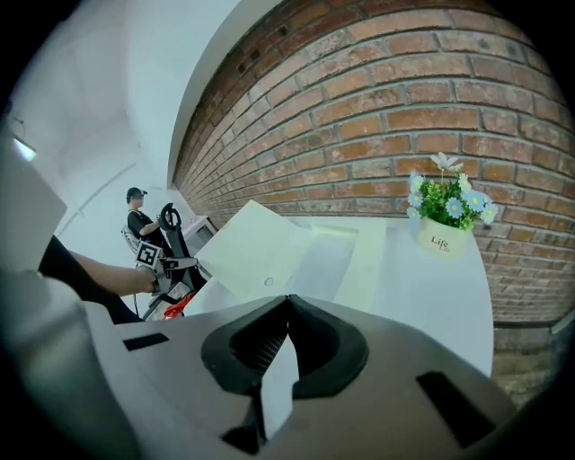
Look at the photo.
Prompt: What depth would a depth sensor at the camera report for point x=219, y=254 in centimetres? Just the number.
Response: 42

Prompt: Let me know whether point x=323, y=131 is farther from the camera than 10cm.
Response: yes

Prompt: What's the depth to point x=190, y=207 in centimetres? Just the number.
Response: 202

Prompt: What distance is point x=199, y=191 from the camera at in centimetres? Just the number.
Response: 125

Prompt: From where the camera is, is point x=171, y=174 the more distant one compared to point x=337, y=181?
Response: yes

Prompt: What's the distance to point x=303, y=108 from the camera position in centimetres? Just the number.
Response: 32

